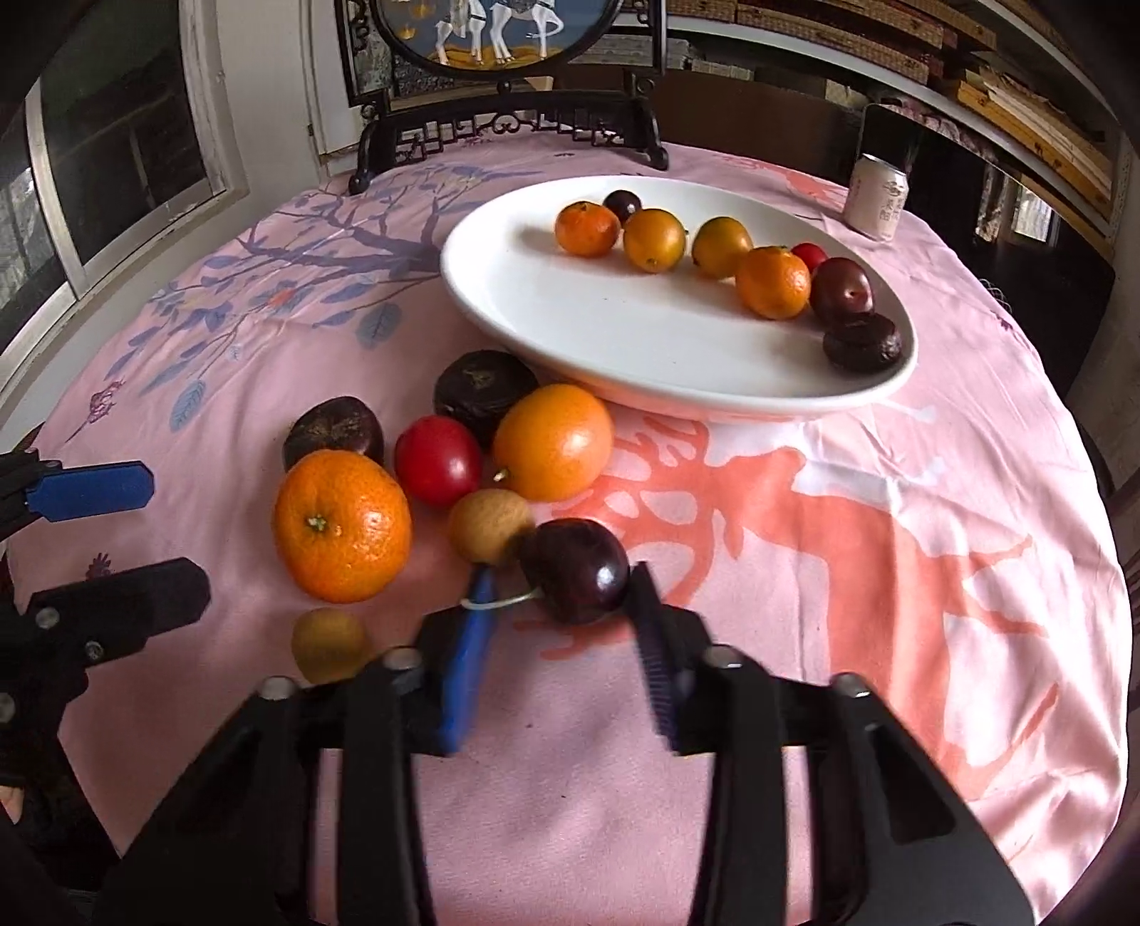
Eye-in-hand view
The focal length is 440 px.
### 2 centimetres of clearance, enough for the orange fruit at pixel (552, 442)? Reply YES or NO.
NO

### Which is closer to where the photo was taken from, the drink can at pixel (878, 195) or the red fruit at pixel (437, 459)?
The red fruit, it seems.

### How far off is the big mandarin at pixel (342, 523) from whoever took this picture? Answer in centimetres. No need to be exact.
I'd estimate 10 centimetres.

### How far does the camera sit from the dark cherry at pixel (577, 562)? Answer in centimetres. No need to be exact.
11 centimetres.

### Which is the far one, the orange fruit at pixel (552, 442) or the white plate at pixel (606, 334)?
Looks like the white plate.

